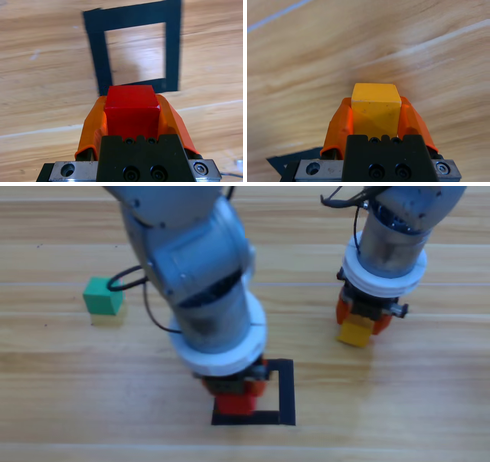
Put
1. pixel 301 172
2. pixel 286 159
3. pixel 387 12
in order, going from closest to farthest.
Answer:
1. pixel 301 172
2. pixel 387 12
3. pixel 286 159

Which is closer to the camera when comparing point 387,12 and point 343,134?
point 343,134

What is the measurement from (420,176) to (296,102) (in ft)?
0.502

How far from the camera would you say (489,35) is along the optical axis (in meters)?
0.123

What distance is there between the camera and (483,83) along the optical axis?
140 mm

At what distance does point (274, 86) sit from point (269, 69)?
20mm

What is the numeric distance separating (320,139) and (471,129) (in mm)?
179

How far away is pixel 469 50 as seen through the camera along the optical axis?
12.9 centimetres

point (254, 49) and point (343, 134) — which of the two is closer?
point (343, 134)

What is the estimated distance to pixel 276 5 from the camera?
0.129 meters

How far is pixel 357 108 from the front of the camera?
0.120 m

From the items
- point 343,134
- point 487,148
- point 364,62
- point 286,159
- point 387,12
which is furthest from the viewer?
point 286,159

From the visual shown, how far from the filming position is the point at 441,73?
14.0 cm

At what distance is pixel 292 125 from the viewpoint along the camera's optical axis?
0.611 ft

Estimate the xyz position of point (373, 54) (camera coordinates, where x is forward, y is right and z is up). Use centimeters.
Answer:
(13.9, 0.4, 3.7)

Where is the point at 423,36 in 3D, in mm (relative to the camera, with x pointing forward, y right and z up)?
(128, 47, 50)

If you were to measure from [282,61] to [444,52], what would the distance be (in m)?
0.157

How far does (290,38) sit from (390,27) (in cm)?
9.4

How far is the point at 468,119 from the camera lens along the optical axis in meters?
0.158

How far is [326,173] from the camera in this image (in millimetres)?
73

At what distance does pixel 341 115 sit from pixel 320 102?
6.4 cm

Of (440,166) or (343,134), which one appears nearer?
(440,166)

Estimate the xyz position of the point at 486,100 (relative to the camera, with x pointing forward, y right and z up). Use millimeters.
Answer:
(147, 118, -6)
